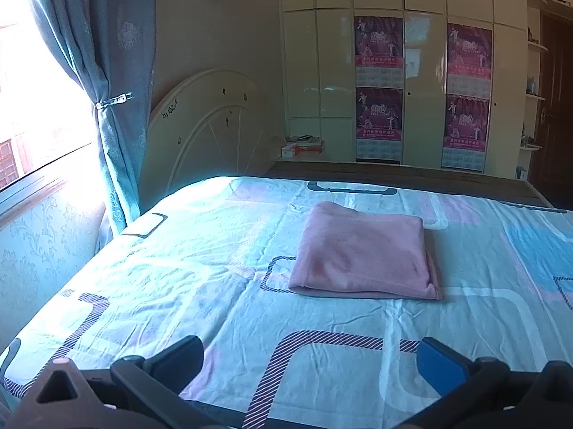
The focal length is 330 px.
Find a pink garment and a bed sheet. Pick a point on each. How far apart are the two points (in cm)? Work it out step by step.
Pink garment: at (364, 251), depth ≈ 57.1 cm
Bed sheet: at (518, 271), depth ≈ 56.6 cm
Difference in the image plane ≈ 32.5 cm
Depth difference = 57.1 − 56.6 = 0.5 cm
Total distance = √(difference in the image plane² + depth difference²) = √(32.5² + 0.5²) = 32.5 cm
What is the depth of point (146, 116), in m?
0.871
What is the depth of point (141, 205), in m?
1.052
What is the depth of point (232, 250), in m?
0.665
